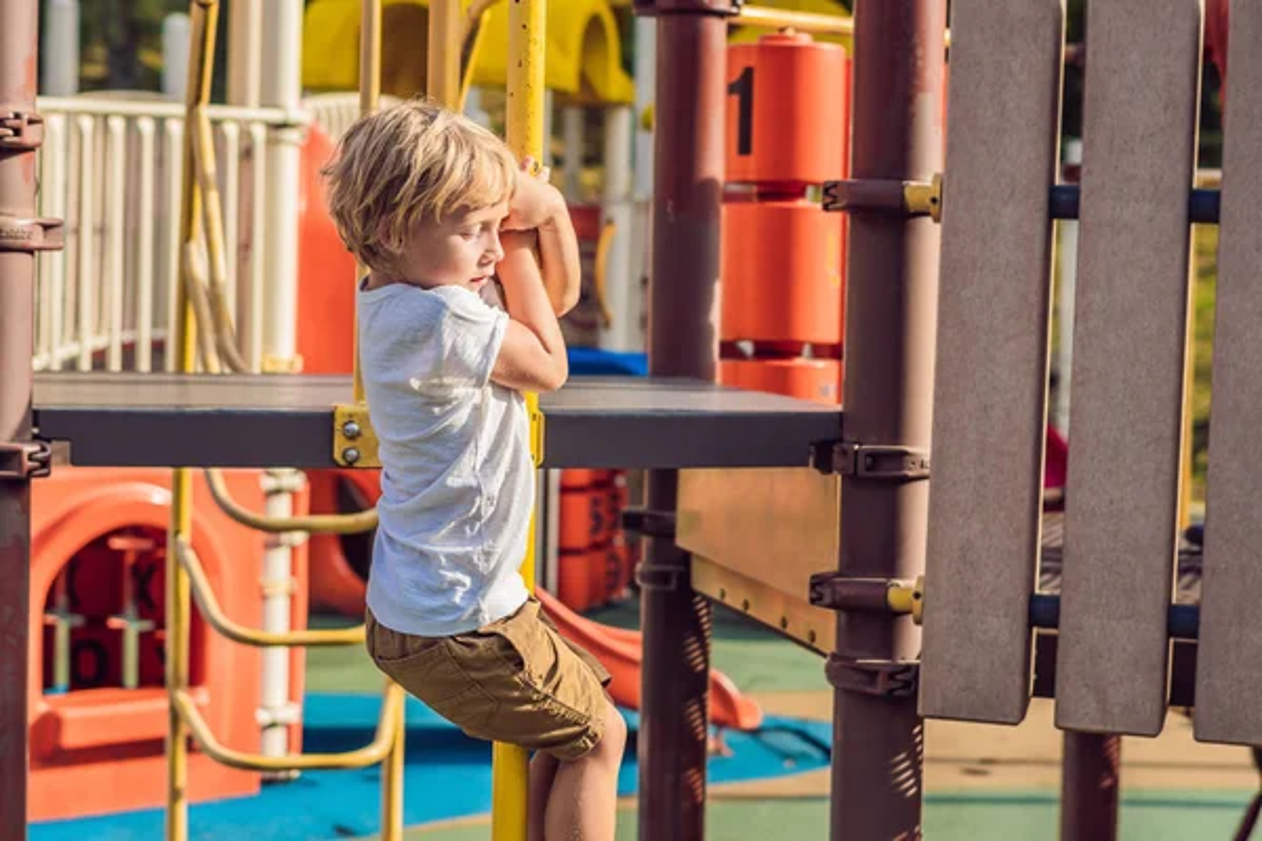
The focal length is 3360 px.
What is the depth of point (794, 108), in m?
7.520
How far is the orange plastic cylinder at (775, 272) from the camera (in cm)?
744.1
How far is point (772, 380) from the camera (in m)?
7.405
